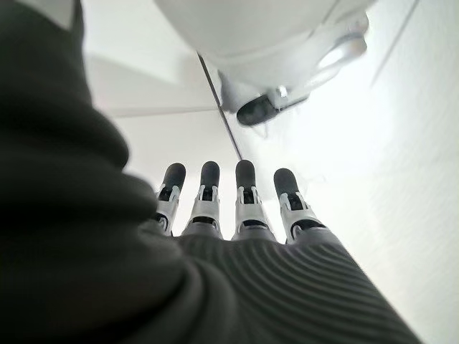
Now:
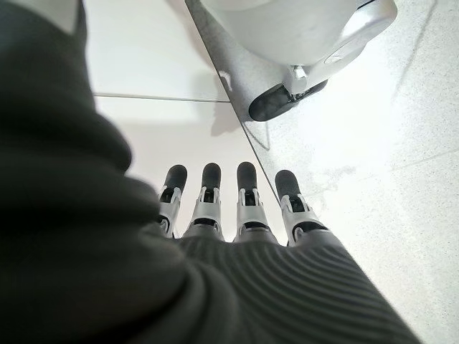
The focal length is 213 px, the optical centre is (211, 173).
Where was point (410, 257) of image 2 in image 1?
[376, 258]
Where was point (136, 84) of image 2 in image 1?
[131, 98]
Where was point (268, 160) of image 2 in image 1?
[254, 163]
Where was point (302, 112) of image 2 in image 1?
[286, 119]
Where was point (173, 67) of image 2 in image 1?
[167, 76]
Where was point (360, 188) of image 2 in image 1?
[335, 194]
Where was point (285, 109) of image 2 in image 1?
[270, 116]
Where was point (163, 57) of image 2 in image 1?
[158, 68]
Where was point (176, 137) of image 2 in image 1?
[166, 145]
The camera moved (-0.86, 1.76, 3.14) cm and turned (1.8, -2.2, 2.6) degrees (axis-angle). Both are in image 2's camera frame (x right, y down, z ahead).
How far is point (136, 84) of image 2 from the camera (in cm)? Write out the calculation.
Match in image 1: (131, 98)
Lens distortion: small
Corrected for the turn = (131, 98) rotated by (-1.8, 2.2, -2.6) degrees = (138, 110)
Parallax in y = 110 - 84 = 26 px
Pixels from centre = 110 - 173 = -63 px
Depth = (focal length · move down - pixels from centre · move ahead) / parallax = (213 · 1.76 - (-63) · 3.14) / 26 = (374.88 - (-197.82)) / 26 = 572.7 / 26 = 22.0 cm
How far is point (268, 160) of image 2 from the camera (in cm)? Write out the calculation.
Match in image 1: (254, 163)
Lens distortion: small
Corrected for the turn = (254, 163) rotated by (-1.8, 2.2, -2.6) degrees = (262, 168)
Parallax in y = 168 - 160 = 8 px, too small to triangulate
Estimated depth ≈ 54.8 cm
